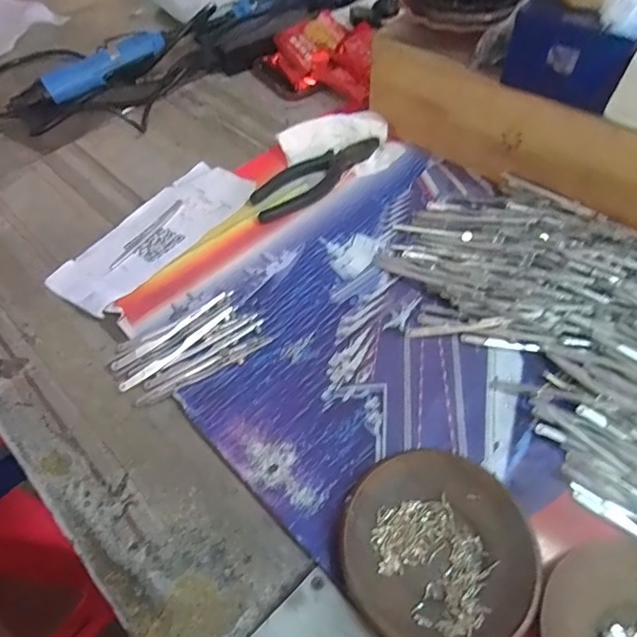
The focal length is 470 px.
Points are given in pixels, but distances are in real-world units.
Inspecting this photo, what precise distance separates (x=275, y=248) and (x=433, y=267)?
0.483 feet

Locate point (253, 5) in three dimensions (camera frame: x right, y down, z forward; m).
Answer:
(-0.094, -0.452, 0.684)

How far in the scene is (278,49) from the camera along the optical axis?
621 mm

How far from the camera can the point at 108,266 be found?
1.456 ft

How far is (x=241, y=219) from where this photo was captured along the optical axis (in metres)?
0.473

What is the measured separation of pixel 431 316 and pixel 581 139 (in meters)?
0.202

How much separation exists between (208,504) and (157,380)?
0.104m

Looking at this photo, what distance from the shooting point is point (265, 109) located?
1.963 feet

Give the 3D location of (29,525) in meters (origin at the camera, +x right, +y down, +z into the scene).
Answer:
(-0.318, 0.228, 0.521)

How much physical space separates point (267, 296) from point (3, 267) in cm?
26.0

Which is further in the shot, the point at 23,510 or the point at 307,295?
the point at 23,510

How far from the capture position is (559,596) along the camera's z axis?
27.2cm

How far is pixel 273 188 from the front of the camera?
0.492 metres

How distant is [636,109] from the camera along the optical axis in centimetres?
36.1

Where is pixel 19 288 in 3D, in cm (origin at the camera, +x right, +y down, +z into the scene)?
(-27.3, -2.8, 43.3)

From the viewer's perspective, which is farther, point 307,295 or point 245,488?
point 307,295

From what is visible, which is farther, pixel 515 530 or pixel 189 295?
pixel 189 295

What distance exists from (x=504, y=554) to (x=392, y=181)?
360 mm

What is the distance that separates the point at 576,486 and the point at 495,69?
13.83 inches

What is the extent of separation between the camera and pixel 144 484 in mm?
324

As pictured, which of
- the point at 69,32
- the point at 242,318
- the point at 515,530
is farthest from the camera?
the point at 69,32

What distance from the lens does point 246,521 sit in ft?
1.008

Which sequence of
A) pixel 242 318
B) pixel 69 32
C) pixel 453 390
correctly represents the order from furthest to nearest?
pixel 69 32, pixel 242 318, pixel 453 390
